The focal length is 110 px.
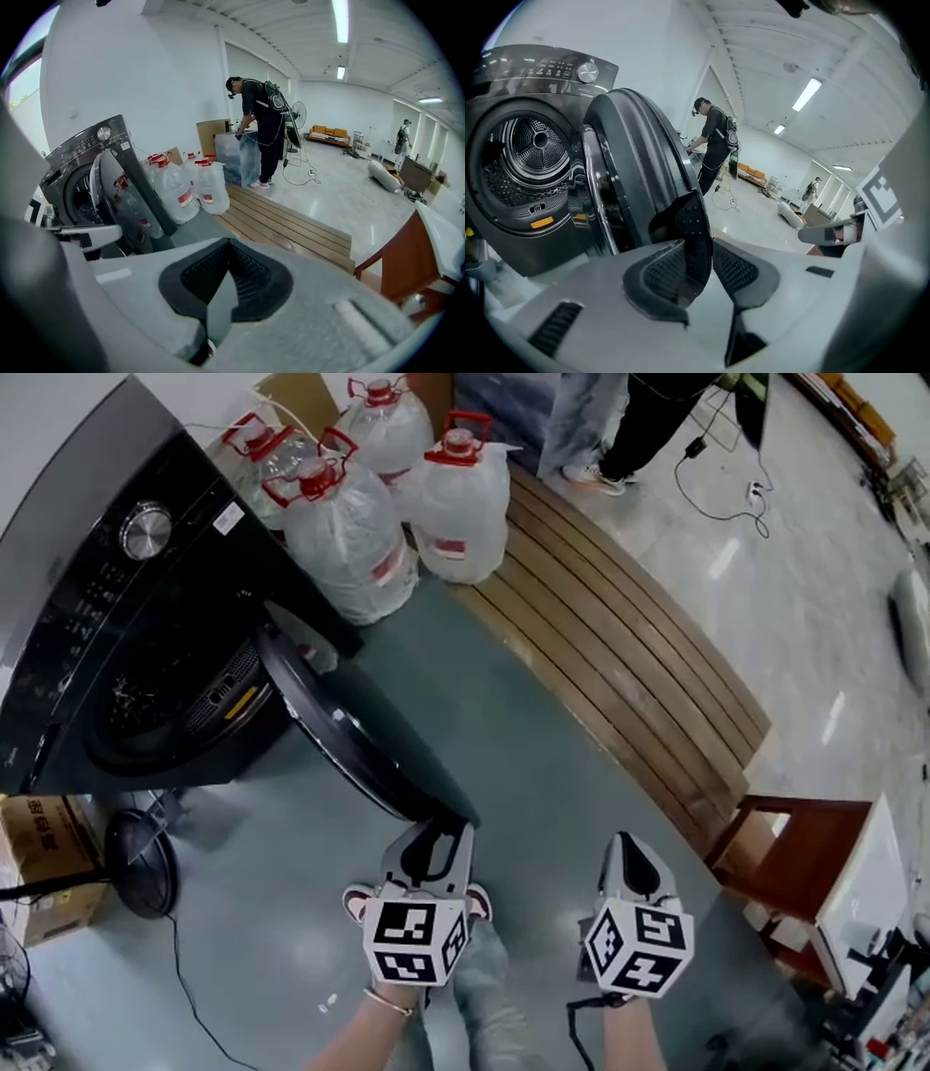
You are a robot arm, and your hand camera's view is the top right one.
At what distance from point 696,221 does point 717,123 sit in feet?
4.385

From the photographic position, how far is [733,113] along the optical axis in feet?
12.698

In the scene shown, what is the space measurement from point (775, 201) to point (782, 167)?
1731 millimetres

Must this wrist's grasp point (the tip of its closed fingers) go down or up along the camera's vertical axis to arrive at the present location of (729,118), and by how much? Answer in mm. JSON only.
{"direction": "up", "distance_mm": 886}

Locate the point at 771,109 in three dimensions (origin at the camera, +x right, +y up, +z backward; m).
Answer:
(2.411, 2.463, -2.687)

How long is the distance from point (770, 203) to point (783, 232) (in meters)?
1.599

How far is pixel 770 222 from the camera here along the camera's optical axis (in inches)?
84.13

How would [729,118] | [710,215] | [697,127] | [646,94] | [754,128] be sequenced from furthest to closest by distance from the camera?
[754,128] > [697,127] > [710,215] > [729,118] > [646,94]

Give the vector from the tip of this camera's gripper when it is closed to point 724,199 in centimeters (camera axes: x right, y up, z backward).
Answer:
(62.3, -23.9, -232.0)

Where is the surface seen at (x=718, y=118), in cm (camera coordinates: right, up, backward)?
(24.9, 78.3, -115.0)

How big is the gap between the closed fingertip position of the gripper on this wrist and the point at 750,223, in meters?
2.098

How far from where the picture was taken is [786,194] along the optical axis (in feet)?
14.643

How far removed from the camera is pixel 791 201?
4.276 metres

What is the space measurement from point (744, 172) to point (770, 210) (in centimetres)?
279.3

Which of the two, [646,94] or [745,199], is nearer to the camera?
[646,94]

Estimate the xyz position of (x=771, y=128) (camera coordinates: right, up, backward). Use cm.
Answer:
(322.7, 251.3, -384.7)

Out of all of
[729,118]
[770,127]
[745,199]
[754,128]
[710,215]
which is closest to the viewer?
[729,118]

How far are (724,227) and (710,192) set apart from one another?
3.468 feet

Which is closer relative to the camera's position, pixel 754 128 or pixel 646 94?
pixel 646 94

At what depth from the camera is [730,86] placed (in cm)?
229.7

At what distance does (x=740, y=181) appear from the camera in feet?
15.418

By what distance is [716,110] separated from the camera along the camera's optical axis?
1.146 m

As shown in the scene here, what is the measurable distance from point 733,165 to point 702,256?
137.1cm

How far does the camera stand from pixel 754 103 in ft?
9.472

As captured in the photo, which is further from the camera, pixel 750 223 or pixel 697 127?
pixel 697 127

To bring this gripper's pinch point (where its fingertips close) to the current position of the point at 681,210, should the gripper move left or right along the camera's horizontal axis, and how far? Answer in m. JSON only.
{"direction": "left", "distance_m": 0.022}

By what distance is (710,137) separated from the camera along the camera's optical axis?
4.118 feet
